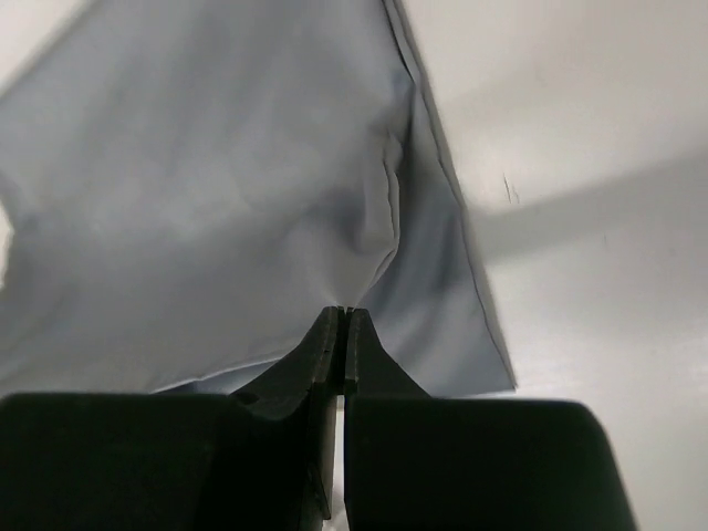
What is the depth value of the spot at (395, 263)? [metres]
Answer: ~0.275 metres.
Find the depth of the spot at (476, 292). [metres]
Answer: ~0.259 metres.
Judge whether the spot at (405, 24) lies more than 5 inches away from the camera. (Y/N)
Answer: Y.
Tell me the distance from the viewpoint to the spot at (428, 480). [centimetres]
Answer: ~2.9 centimetres.
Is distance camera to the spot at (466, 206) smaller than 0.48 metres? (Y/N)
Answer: Y.
